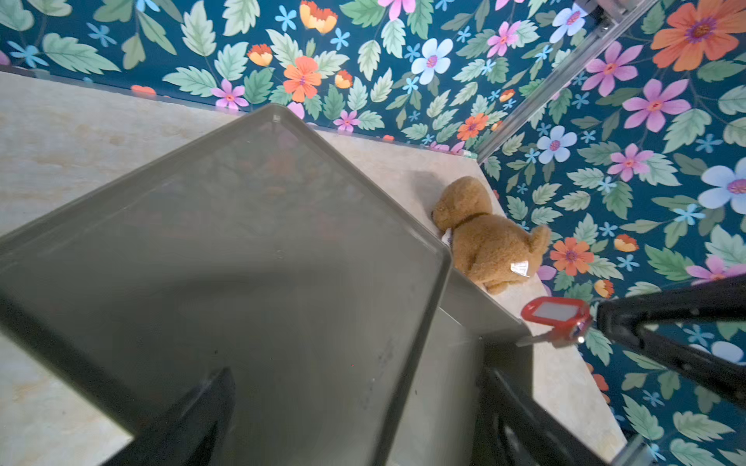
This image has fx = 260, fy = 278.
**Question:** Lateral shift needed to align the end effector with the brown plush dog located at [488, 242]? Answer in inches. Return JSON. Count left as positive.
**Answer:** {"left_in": -9.1}

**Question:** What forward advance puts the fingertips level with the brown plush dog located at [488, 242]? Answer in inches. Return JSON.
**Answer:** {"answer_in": 13.7}

